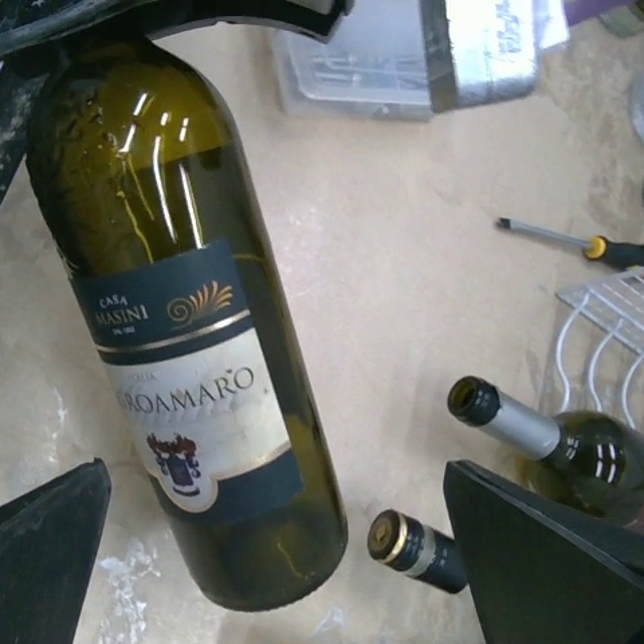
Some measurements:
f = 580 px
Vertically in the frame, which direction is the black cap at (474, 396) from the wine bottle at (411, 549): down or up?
up
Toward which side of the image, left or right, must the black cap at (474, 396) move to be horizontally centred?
left
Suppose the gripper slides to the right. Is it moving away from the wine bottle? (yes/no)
no
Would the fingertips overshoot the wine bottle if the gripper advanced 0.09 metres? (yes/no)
yes
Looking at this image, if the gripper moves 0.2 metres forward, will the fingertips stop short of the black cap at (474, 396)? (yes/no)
no
